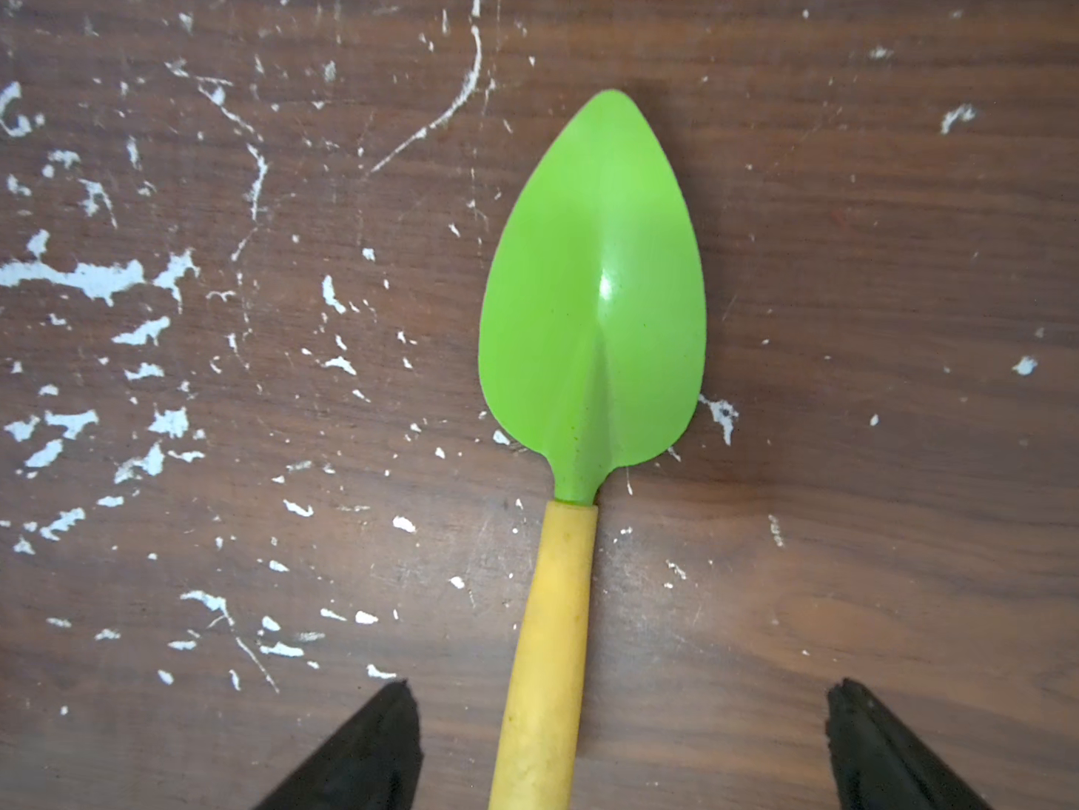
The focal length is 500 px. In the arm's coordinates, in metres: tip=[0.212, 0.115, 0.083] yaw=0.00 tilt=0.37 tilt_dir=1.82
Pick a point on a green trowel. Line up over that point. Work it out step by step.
Green trowel: at (593, 306)
Where the gripper would land: (637, 567)
Error right in the image: about -0.013 m
Error up in the image: about 0.080 m
Image right, in the arm's axes = (cos(yaw), sin(yaw)) = (cos(0.00), sin(0.00)) = (1.000, 0.000)
Image up, in the arm's axes = (-sin(yaw), cos(yaw)) = (0.000, 1.000)
Move = error right * image right + error up * image up = -0.013 * (1.000, 0.000) + 0.080 * (0.000, 1.000) = (-0.013, 0.080) m
Goal = tip + move = (0.212, 0.115) + (-0.013, 0.080) = (0.199, 0.195) m
Length of the move = sqrt((-0.013)^2 + 0.080^2) = 0.081 m
Lined up already (within 0.02 m)? 0.081 >= 0.02, so no
